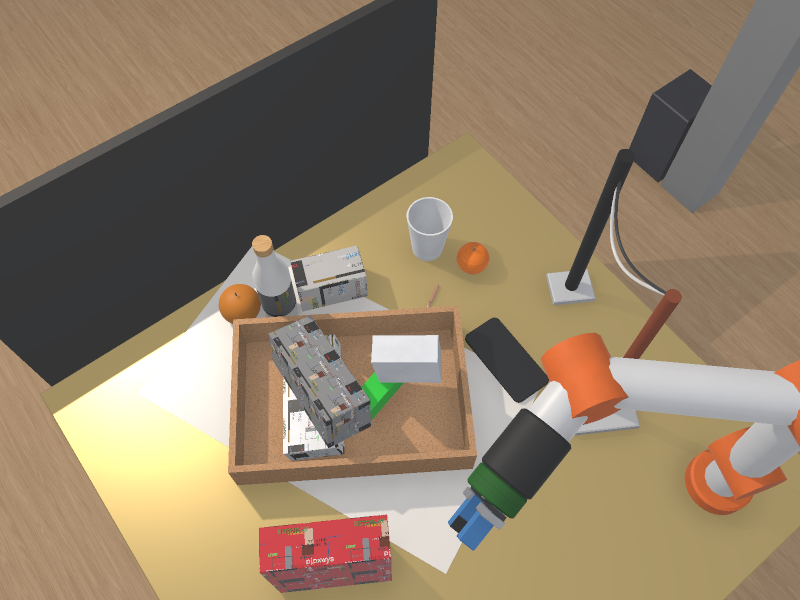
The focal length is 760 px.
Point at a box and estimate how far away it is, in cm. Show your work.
Position in the image: (330, 278)
Endpoints: (296, 286), (363, 270)
Span in pixels = sqrt((363 - 296)^2 + (286 - 270)^2) = 69 px
Real span: about 11.9 cm
Distance from the camera = focal length * real span / span in pixels = 760 * 11.9 / 69 = 131.1 cm
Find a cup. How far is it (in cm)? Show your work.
Position in the image: (428, 222)
Endpoints: (430, 197), (430, 260)
Span in pixels = 260 - 197 = 63 px
Real span: about 11.6 cm
Distance from the camera = focal length * real span / span in pixels = 760 * 11.6 / 63 = 139.9 cm
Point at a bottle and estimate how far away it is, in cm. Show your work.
Position in the image: (273, 281)
Endpoints: (254, 281), (289, 272)
Span in pixels = sqrt((289 - 254)^2 + (281 - 272)^2) = 36 px
Real span: about 5.7 cm
Distance from the camera = focal length * real span / span in pixels = 760 * 5.7 / 36 = 120.3 cm
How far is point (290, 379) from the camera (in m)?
1.211
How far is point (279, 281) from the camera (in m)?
1.219
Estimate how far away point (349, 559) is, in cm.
96.7
